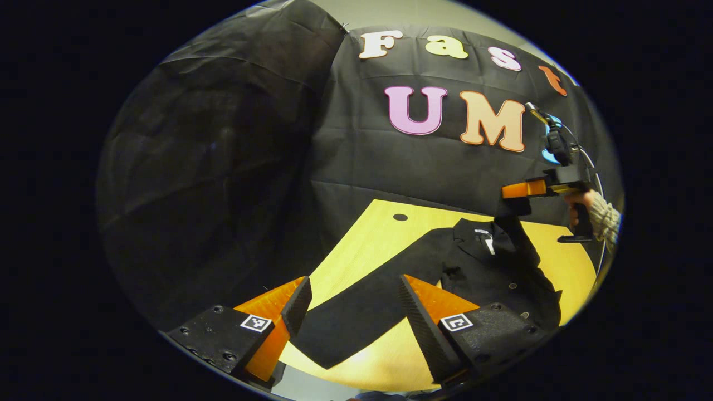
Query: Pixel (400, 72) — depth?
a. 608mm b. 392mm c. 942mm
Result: a. 608mm
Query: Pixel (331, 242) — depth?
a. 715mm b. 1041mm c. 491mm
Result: b. 1041mm
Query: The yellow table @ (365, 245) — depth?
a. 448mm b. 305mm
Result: a. 448mm
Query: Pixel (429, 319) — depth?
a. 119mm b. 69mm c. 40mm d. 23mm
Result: b. 69mm
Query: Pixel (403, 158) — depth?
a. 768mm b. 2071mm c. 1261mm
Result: a. 768mm
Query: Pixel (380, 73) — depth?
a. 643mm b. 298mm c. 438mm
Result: a. 643mm
